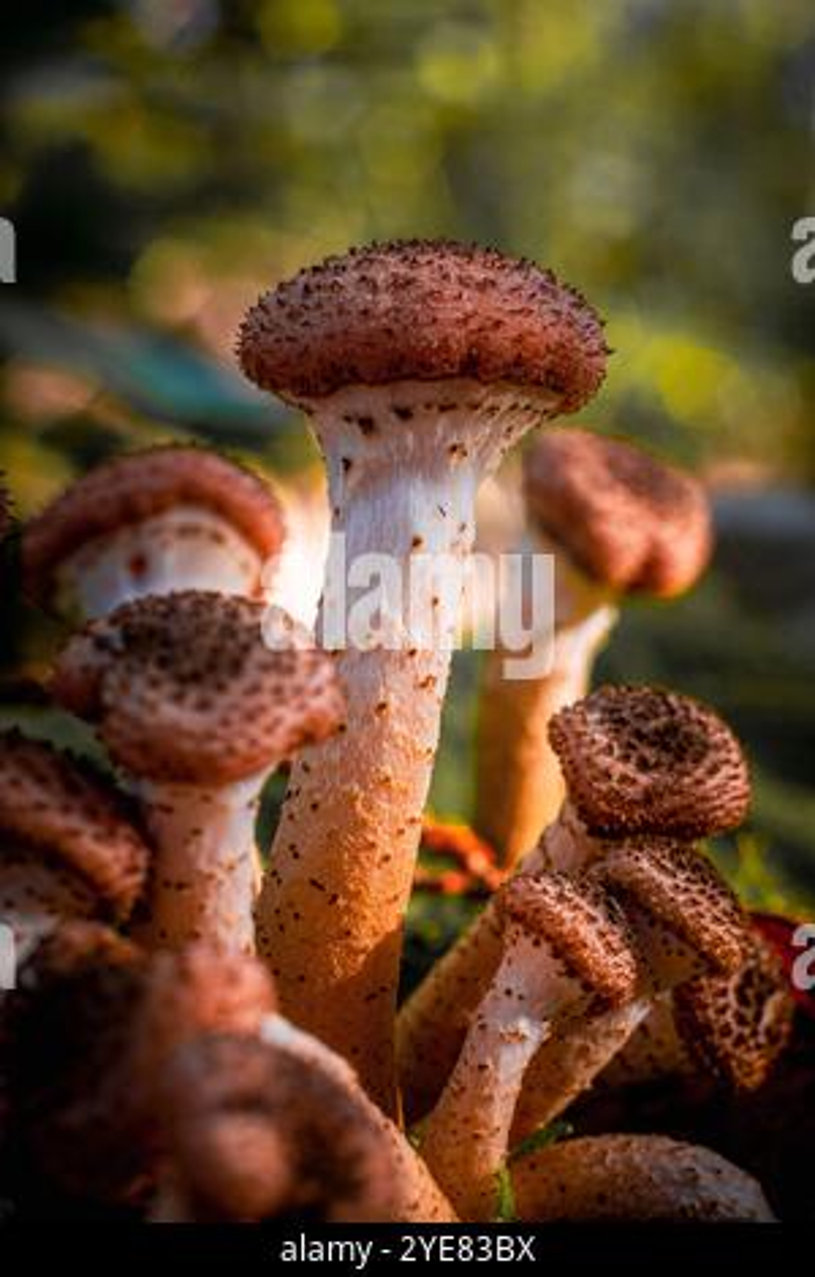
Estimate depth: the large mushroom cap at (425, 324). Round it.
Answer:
8 in
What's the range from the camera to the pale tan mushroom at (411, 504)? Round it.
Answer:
9 in
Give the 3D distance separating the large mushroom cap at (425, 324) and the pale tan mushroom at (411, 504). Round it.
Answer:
1 in
